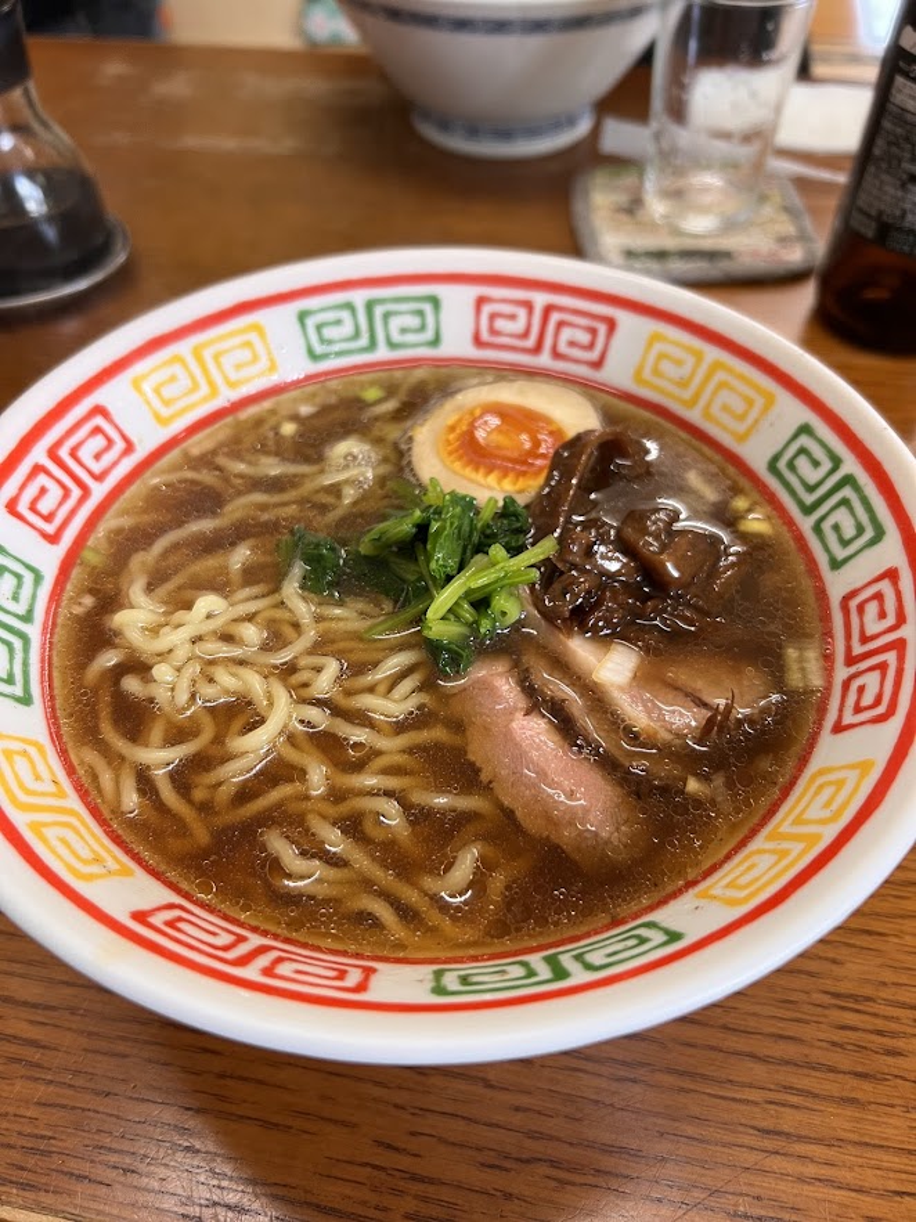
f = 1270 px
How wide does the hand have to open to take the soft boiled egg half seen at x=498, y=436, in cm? 3.4
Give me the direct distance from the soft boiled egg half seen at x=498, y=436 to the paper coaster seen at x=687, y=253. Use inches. 5.2
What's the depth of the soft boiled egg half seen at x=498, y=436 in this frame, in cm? 35.8
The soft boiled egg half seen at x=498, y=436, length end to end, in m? 0.054
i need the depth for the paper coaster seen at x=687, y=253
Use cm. 44.1
